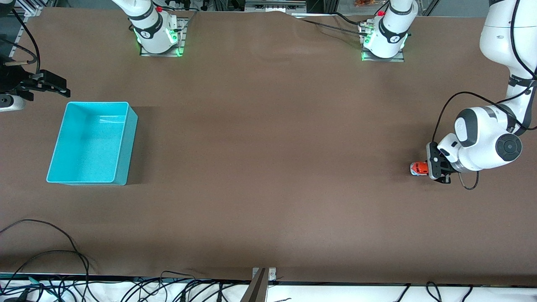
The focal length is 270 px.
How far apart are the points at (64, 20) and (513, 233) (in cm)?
213.1
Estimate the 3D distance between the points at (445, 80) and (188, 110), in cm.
113.1
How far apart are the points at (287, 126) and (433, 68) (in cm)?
72.0
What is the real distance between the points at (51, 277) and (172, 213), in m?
0.469
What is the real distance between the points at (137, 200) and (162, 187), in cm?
10.4
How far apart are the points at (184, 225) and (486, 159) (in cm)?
96.7
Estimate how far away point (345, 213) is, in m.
1.028
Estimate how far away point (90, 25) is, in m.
1.309
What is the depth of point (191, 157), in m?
1.099
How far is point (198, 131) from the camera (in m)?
1.132
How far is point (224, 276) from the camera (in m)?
0.957
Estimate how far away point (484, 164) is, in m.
0.735
